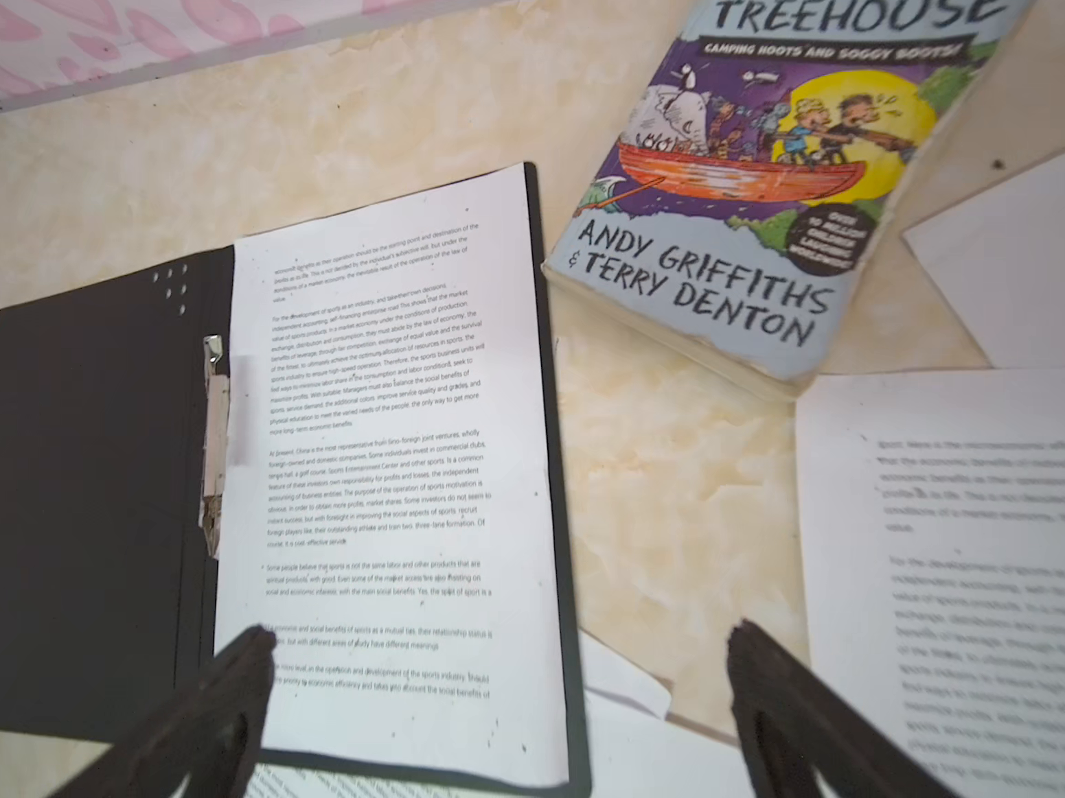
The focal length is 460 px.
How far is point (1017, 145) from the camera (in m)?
0.201
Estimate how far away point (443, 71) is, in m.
0.304
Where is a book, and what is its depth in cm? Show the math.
Position in the image: (809, 81)
Edges: (666, 54), (899, 189)
Size in pixels = sqrt((899 - 666)**2 + (189 - 54)**2) = 269 px
Actual size ~ 12.3 cm
Distance from the camera = focal length * actual size / size in pixels = 460 * 12.3 / 269 = 21.0 cm
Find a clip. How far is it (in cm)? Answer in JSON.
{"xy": [214, 350], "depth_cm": 30.6}
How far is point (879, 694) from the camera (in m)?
0.184
